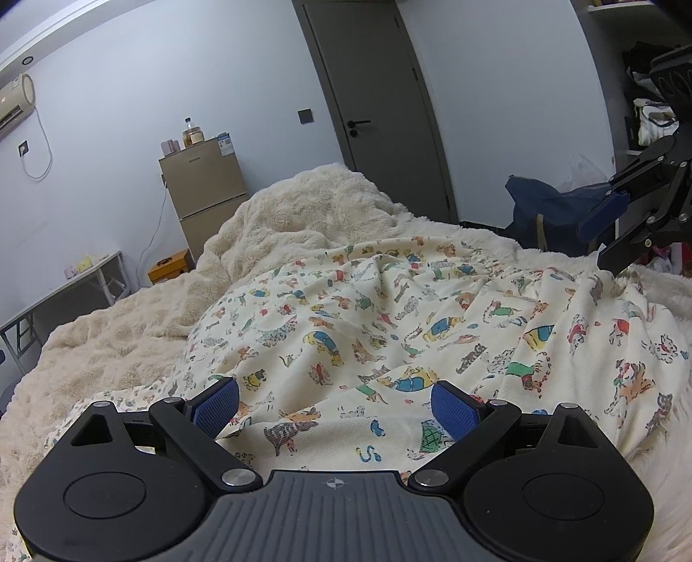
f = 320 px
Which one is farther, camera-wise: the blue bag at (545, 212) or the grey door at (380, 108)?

I'd go with the grey door.

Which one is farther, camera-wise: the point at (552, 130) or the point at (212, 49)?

I'd go with the point at (212, 49).

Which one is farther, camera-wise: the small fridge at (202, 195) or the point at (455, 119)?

I'd go with the point at (455, 119).

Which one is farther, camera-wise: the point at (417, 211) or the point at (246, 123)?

I'd go with the point at (417, 211).

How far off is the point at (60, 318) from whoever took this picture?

That's 1.48 m.

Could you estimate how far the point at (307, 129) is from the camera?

It's roughly 1.84 m from the lens.

